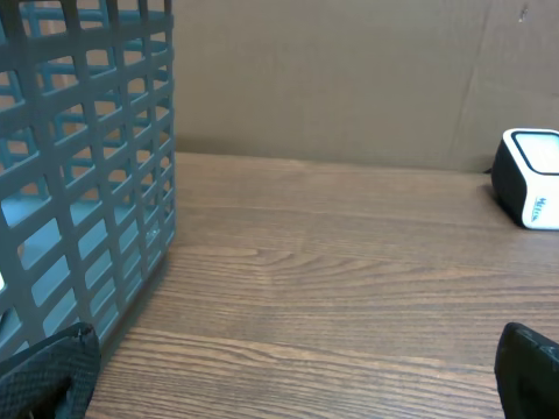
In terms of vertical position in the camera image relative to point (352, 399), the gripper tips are further up.
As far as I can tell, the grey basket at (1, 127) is 13.4 cm from the camera.
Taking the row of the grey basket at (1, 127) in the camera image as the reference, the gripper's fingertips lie below it.
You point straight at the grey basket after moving 10.3 cm left and 4.0 cm up.
